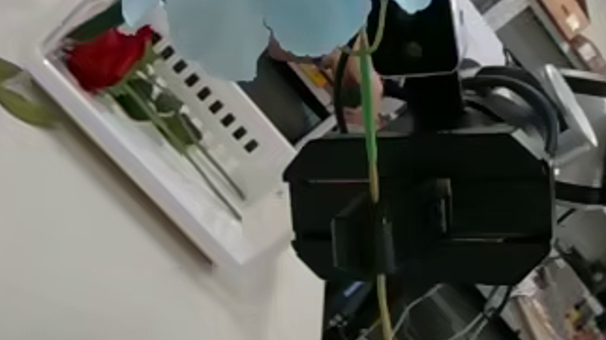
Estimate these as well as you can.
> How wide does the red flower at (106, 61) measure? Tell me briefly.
It measures about 5.7 centimetres.
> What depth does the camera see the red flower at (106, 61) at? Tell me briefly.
I'd say 85.5 centimetres.
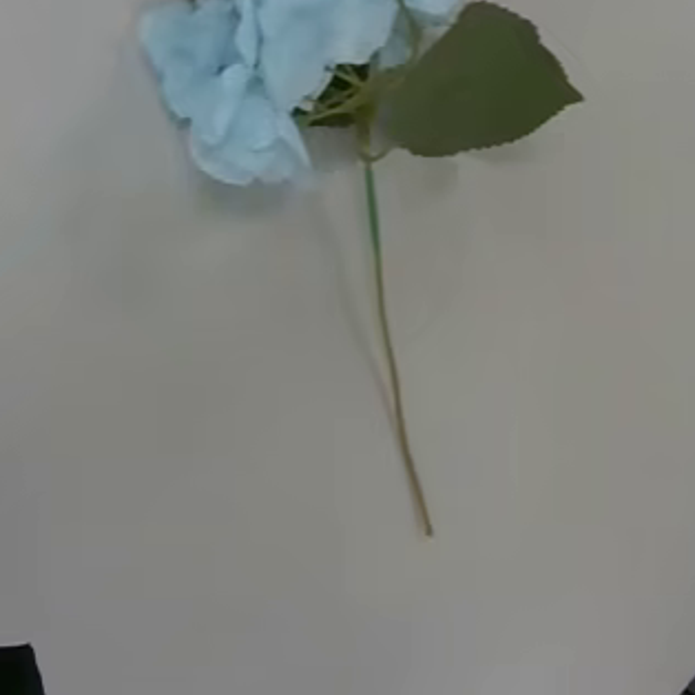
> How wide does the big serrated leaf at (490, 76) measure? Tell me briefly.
It measures about 9.0 centimetres.
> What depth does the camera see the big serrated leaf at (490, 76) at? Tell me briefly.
I'd say 43.2 centimetres.
